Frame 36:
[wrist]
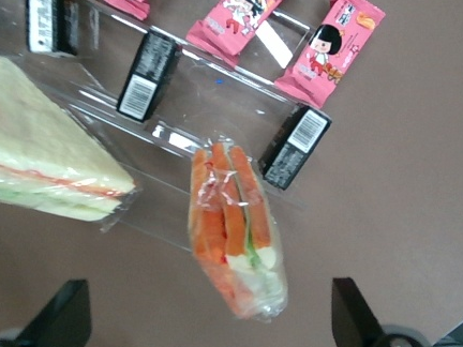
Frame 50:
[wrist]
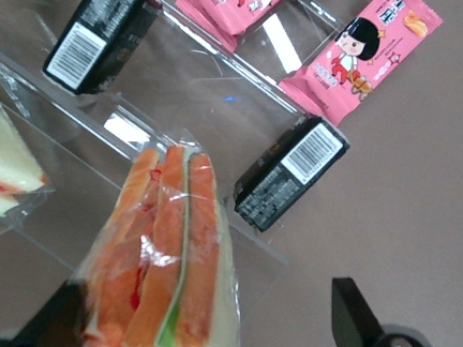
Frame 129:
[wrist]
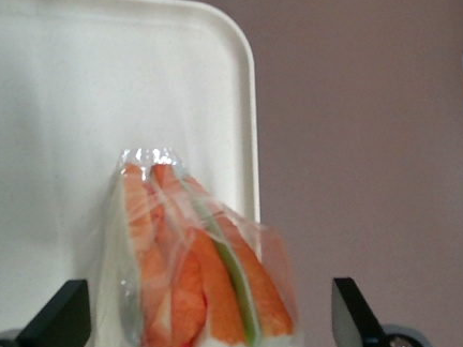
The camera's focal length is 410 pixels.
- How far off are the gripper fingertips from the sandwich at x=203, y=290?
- 2 cm
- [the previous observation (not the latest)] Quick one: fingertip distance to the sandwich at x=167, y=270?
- 2 cm
